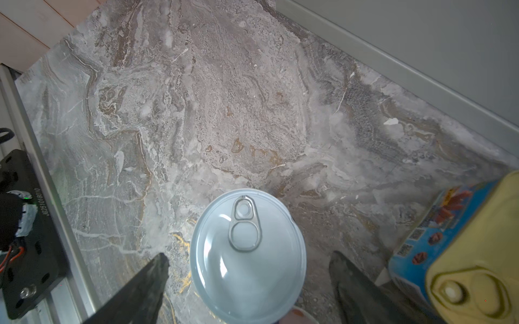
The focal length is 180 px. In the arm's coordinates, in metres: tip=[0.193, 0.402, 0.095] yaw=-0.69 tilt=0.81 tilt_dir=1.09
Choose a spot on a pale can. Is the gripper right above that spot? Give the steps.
Pale can: at (247, 280)
Spot straight below the gripper: (252, 255)
Error right in the picture ≈ -0.003 m
Error up in the picture ≈ -0.014 m
Picture right, in the arm's axes = (cos(yaw), sin(yaw)) = (cos(-0.69), sin(-0.69)) = (0.771, -0.637)
Picture up, in the arm's axes = (-sin(yaw), cos(yaw)) = (0.637, 0.771)
Move = error right * picture right + error up * picture up = -0.003 * (0.771, -0.637) + (-0.014) * (0.637, 0.771) = (-0.011, -0.009) m
Goal = tip + move = (0.193, 0.402) + (-0.011, -0.009) = (0.182, 0.393) m
Distance to move = sqrt((-0.011)^2 + (-0.009)^2) = 0.014 m
Lined up (within 0.02 m)? 0.014 < 0.02, so yes
